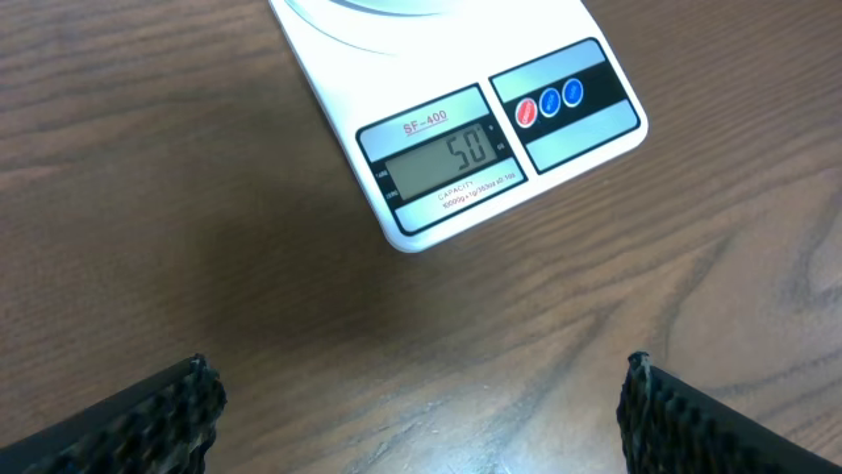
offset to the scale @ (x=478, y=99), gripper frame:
3 centimetres right / 4 centimetres up / 15 centimetres forward
